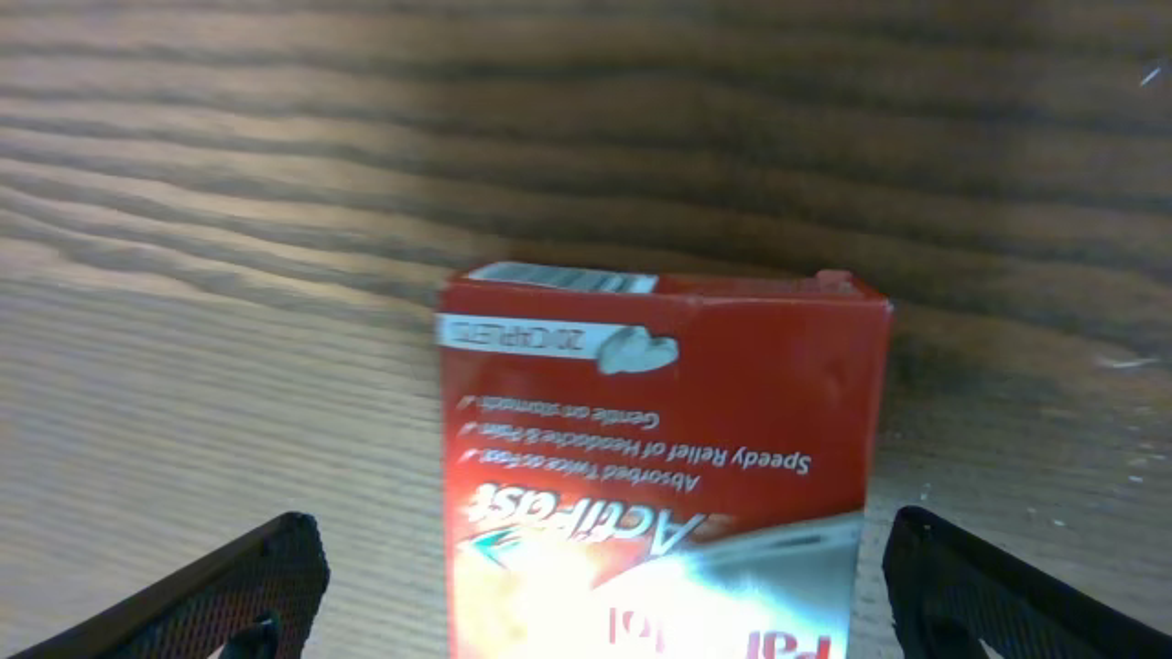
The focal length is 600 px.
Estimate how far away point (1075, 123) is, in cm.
9.8
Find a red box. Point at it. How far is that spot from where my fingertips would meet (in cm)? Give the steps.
Where the fingertips would meet: pixel (584, 541), depth ≈ 9.5 cm
Red box: pixel (661, 399), depth ≈ 9.1 cm
Ahead = object depth − fingertip depth = 9.1 − 9.5 = -0.4 cm
Right of the fingertips ≈ 1.2 cm
Down from the fingertips ≈ -2.3 cm
Straight-line distance = √(ahead² + right² + down²) = √((-0.4)² + 1.2² + (-2.3)²) = 2.6 cm
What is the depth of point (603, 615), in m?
0.098
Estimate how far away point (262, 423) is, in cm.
15.1
